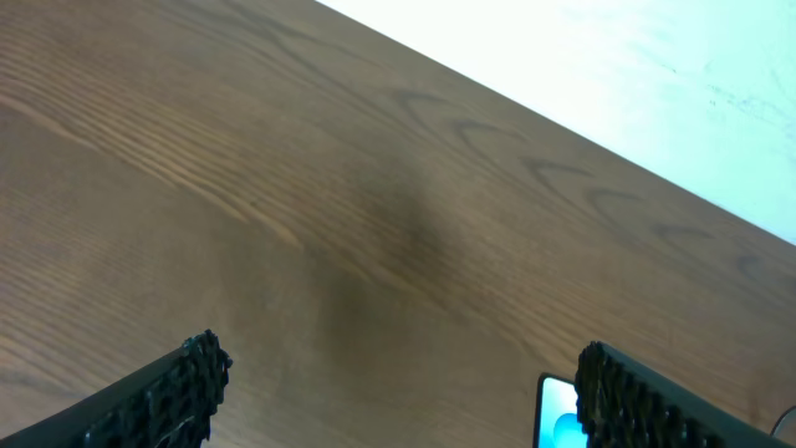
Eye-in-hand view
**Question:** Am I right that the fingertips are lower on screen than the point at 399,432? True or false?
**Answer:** false

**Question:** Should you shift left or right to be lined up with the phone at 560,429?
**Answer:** right

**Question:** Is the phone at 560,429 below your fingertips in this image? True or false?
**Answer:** true

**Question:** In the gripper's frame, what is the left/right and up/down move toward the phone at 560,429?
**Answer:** right: 6.0 inches, then down: 10.7 inches

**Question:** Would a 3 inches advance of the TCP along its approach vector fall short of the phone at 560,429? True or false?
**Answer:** true

